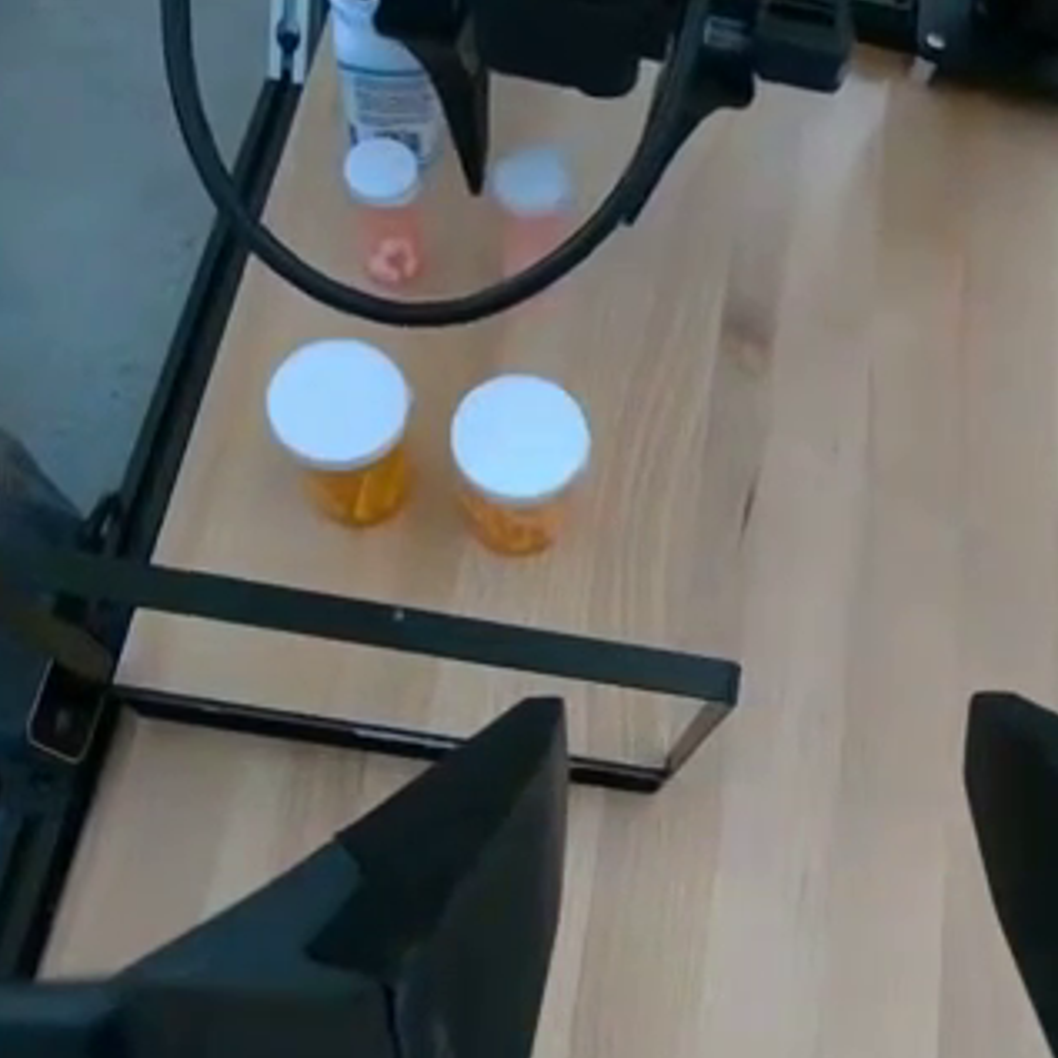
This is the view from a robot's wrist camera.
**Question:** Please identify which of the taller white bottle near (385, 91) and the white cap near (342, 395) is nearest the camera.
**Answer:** The white cap.

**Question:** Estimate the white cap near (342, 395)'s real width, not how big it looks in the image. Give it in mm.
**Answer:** 45 mm.

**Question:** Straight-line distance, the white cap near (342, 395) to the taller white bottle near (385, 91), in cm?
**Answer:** 14.8 cm.

